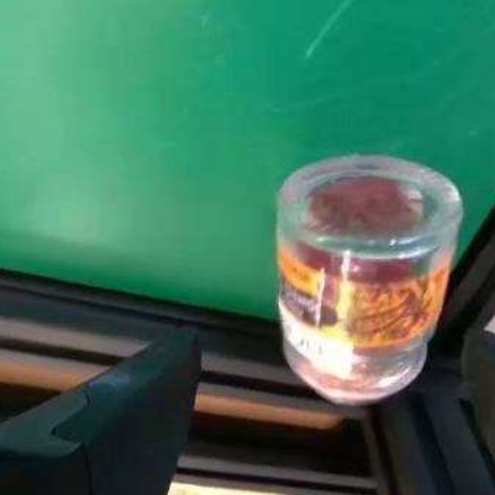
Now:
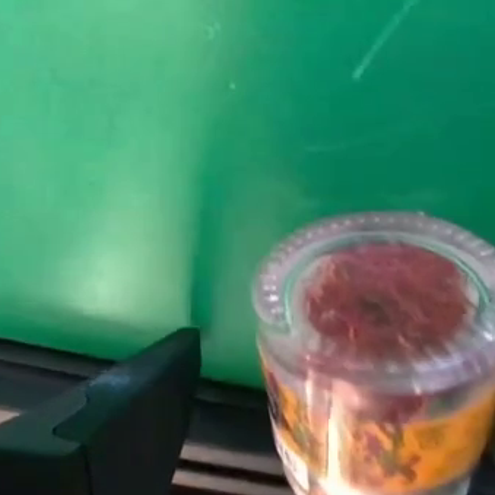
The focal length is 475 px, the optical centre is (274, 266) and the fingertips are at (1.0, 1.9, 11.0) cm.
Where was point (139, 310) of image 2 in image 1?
[123, 241]
